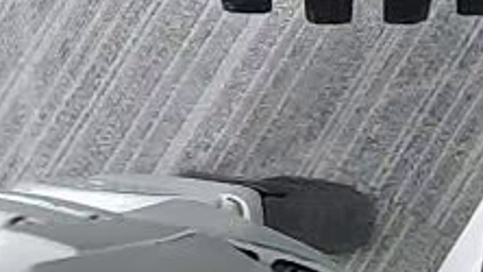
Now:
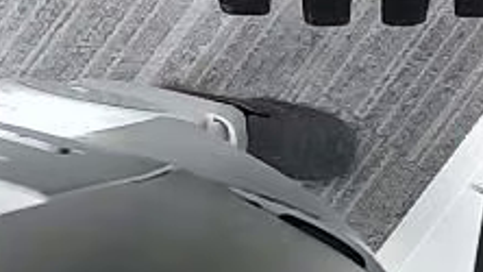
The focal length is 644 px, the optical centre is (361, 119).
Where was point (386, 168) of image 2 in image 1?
[407, 236]
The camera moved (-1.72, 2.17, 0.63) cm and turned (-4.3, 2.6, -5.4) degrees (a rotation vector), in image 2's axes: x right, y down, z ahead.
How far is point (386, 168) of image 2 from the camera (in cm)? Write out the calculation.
Same point in image 1: (407, 236)
Lens distortion: small
Without the rotation = (407, 236) rotated by (4.3, -2.6, 5.4) degrees = (369, 189)
Disparity in y = 189 - 168 = 21 px
Pixels from centre = 189 - 119 = 70 px
Depth = (focal length * move down - pixels from centre * move ahead) / disparity = (644 * 2.17 - 70 * 0.63) / 21 = (1397.48 - 44.1) / 21 = 1353.38 / 21 = 64.4 cm
